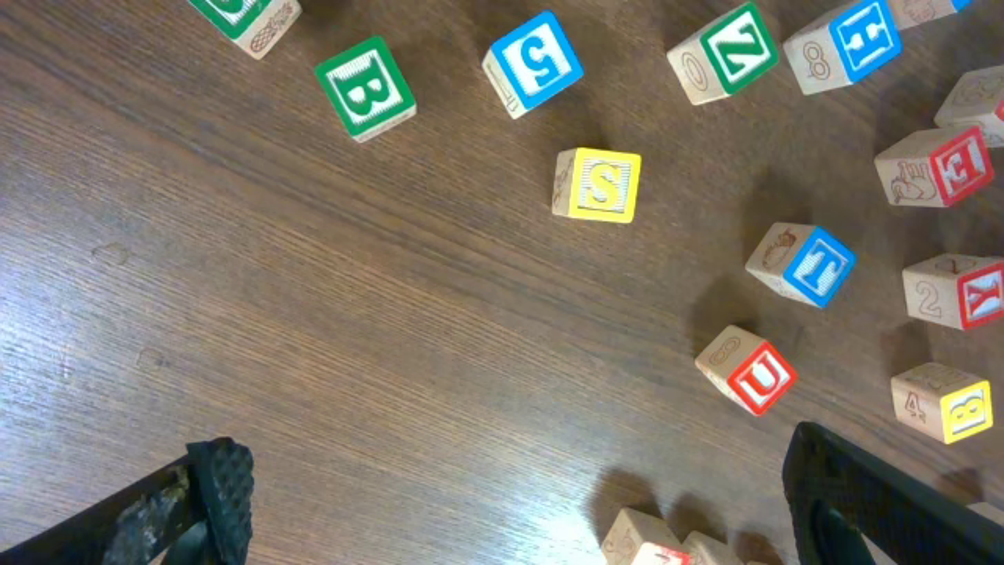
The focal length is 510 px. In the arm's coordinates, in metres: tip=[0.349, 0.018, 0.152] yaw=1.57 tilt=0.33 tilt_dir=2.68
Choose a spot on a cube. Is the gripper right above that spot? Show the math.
Cube: pixel (943, 405)
Where the gripper would land: (451, 299)
Offset right in the picture ≈ 0.266 m
Offset up in the picture ≈ -0.059 m
Picture right, in the arm's axes = (cos(yaw), sin(yaw)) = (cos(1.57), sin(1.57)) = (0.001, 1.000)
Picture up, in the arm's axes = (-sin(yaw), cos(yaw)) = (-1.000, 0.001)
Move = offset right * picture right + offset up * picture up = 0.266 * (0.001, 1.000) + (-0.059) * (-1.000, 0.001) = (0.059, 0.266) m
Goal = tip + move = (0.349, 0.018) + (0.059, 0.266) = (0.408, 0.284) m
Distance to move = sqrt(0.059^2 + 0.266^2) = 0.272 m
Lined up (within 0.02 m)? 0.272 >= 0.02, so no
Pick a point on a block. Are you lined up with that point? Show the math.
Block: pixel (531, 65)
Where the gripper would land: (451, 299)
Offset right in the picture ≈ 0.032 m
Offset up in the picture ≈ 0.104 m
Picture right, in the arm's axes = (cos(yaw), sin(yaw)) = (cos(1.57), sin(1.57)) = (0.001, 1.000)
Picture up, in the arm's axes = (-sin(yaw), cos(yaw)) = (-1.000, 0.001)
Move = offset right * picture right + offset up * picture up = 0.032 * (0.001, 1.000) + 0.104 * (-1.000, 0.001) = (-0.104, 0.032) m
Goal = tip + move = (0.349, 0.018) + (-0.104, 0.032) = (0.245, 0.050) m
Distance to move = sqrt((-0.104)^2 + 0.032^2) = 0.109 m
Lined up (within 0.02 m)? 0.109 >= 0.02, so no
